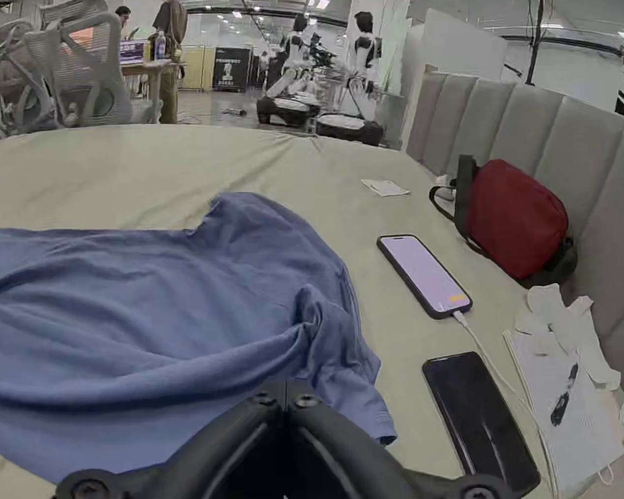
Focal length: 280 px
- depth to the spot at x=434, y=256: 40.7 cm
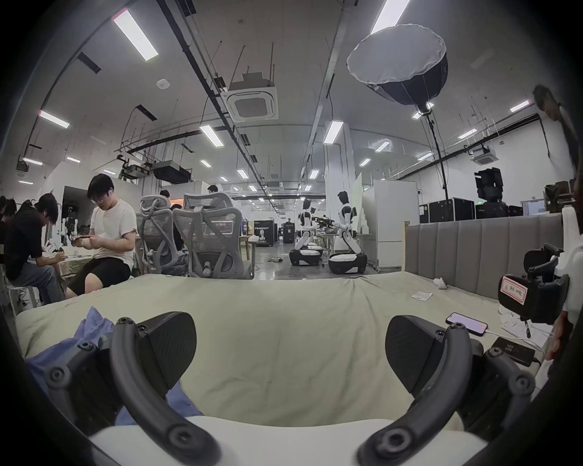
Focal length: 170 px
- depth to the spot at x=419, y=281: 82.1 cm
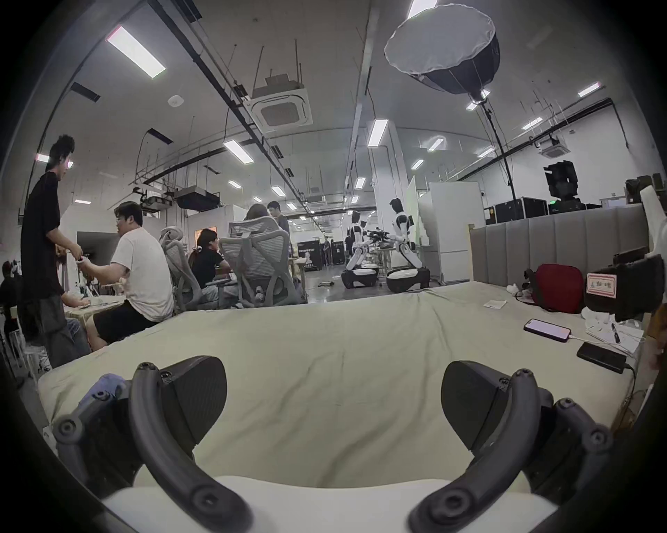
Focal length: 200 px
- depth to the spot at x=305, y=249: 694.1 cm
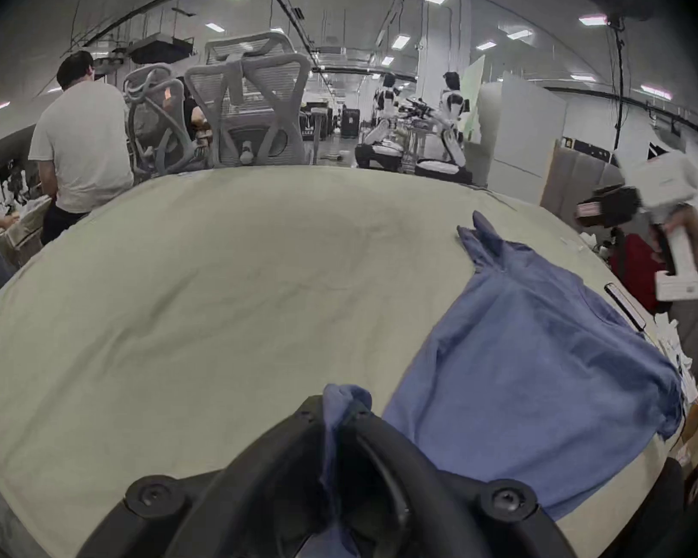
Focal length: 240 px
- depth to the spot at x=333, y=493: 7.5 cm
